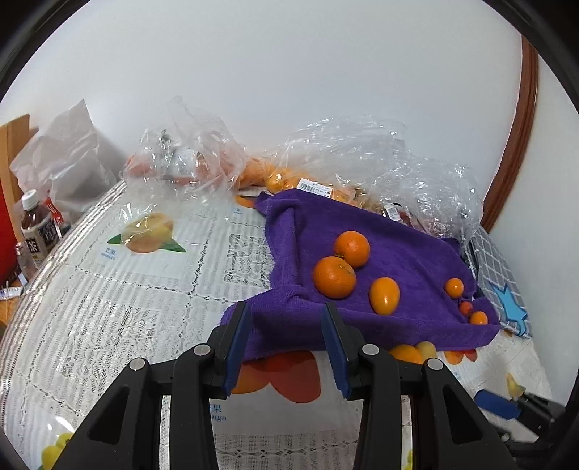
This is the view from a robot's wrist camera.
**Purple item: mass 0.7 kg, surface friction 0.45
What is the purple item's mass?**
0.7 kg

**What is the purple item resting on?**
It is resting on a table covered with a fruit-print cloth.

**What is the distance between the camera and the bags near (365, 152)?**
Approximately 39.1cm

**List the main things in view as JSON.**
["orange fruits", "purple tray-like item", "clear plastic bags", "patterned tablecloth", "bottle", "blue star", "black gripper fingers"]

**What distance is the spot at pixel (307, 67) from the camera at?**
Approximately 32.0cm

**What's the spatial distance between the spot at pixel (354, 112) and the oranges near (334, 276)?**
Approximately 37.3cm

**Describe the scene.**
A table with a patterned cloth holds a purple tray-like item with several orange fruits in it. Clear plastic bags, some with orange contents, sit behind it against a plain pale wall. Black gripper fingers reach in from the bottom of the view.

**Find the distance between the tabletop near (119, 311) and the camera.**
Approximately 13.3cm

